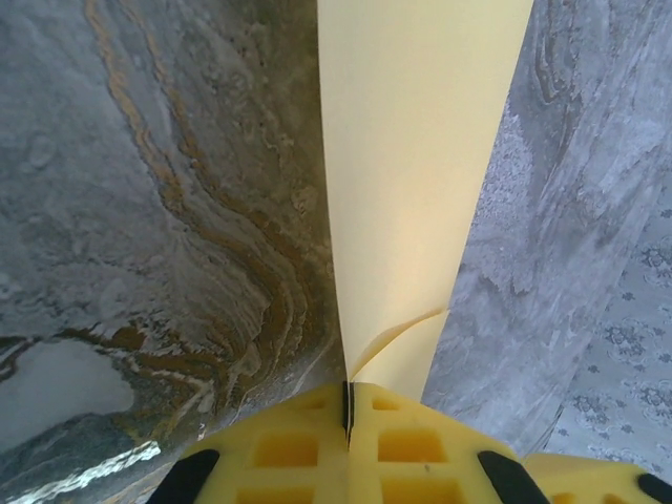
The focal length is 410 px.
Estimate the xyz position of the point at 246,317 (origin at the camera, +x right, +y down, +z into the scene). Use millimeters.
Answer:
(-20, 14, 86)

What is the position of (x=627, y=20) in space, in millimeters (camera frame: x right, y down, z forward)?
(127, -103, 180)

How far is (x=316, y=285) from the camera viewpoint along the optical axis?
0.098 meters

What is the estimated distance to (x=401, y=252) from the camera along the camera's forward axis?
11.6 cm

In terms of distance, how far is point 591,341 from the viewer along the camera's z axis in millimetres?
581

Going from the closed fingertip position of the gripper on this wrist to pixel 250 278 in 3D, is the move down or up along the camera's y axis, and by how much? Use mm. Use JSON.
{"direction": "up", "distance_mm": 30}

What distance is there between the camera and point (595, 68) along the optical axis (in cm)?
17.6

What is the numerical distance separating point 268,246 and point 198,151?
24mm

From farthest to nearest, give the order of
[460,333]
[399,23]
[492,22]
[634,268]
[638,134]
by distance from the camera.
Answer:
[634,268] > [638,134] > [460,333] > [492,22] > [399,23]

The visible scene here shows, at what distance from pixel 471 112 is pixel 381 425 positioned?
0.290ft

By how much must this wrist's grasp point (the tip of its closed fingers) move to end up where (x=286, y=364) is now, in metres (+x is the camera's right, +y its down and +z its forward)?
(-0.015, -0.007, 0.009)

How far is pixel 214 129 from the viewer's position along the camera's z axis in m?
0.065

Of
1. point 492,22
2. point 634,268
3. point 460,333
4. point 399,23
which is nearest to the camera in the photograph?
point 399,23

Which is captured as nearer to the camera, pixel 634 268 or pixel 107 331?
pixel 107 331

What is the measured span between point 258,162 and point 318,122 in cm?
1.5

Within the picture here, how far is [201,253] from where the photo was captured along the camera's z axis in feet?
0.238

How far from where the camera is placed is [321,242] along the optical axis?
3.69 inches

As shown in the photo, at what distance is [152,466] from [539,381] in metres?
0.367

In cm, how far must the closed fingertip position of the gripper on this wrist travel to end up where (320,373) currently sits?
2.2

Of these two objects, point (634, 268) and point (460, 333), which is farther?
point (634, 268)

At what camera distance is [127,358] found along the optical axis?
7.0 centimetres

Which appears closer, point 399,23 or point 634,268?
point 399,23

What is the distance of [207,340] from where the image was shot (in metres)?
0.081

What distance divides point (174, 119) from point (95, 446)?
0.191 feet

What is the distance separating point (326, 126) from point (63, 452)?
0.242 ft

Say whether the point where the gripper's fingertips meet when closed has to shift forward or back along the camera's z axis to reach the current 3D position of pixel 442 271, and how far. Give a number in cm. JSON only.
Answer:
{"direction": "forward", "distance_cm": 4.7}

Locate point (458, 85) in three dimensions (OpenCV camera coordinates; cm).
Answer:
(3.1, -4.4, 10.7)
